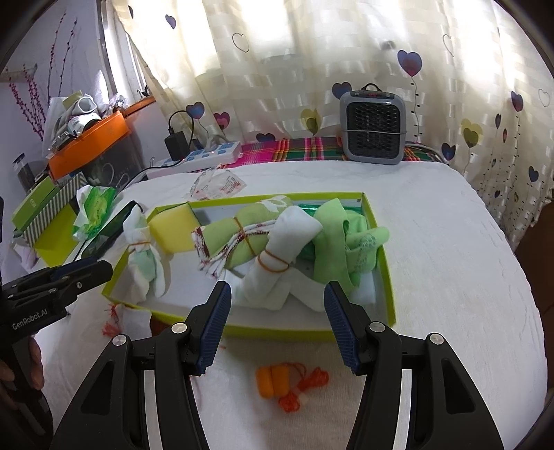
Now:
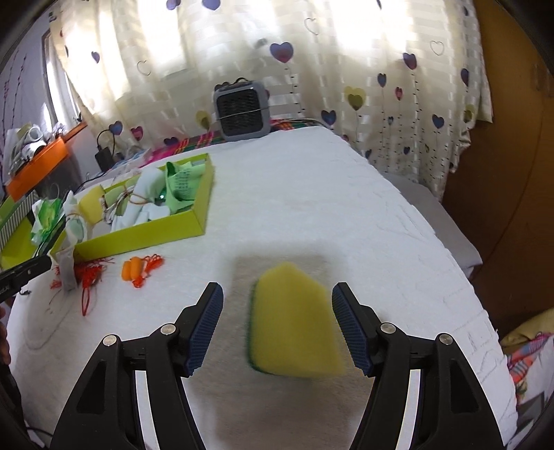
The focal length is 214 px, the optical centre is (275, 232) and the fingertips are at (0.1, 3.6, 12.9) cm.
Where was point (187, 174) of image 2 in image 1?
[372, 247]
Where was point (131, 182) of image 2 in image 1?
[248, 216]
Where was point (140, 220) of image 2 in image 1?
[276, 295]
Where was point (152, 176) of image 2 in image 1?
[305, 229]
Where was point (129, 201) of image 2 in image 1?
[258, 261]
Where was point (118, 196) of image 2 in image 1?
[230, 239]
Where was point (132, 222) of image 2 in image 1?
[264, 297]
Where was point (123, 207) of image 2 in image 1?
[235, 257]
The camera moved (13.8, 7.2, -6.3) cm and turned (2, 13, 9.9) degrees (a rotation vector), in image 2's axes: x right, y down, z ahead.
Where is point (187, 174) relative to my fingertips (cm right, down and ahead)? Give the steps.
Same point in image 1: (372, 247)
Lens distortion: too large to triangulate
Estimated depth: about 22.3 cm
Right of the camera: about -10.1 cm
Down from the camera: about -6.6 cm
From the fingertips = (right, down, depth) - fingertips = (-10.1, -6.6, 22.3) - (0.1, 3.6, 12.9) = (-10.2, -10.2, 9.4) cm
Would closing now pinch that exact spot? no
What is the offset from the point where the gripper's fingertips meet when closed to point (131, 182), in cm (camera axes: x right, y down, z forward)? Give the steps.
Same point in image 1: (248, 216)
Lens distortion: too large to triangulate
Estimated depth: about 25.3 cm
Right of the camera: about -20.9 cm
Down from the camera: about -7.3 cm
From the fingertips = (right, down, depth) - fingertips = (-20.9, -7.3, 25.3) - (0.1, 3.6, 12.9) = (-21.0, -10.9, 12.4) cm
Would closing now pinch that exact spot? no
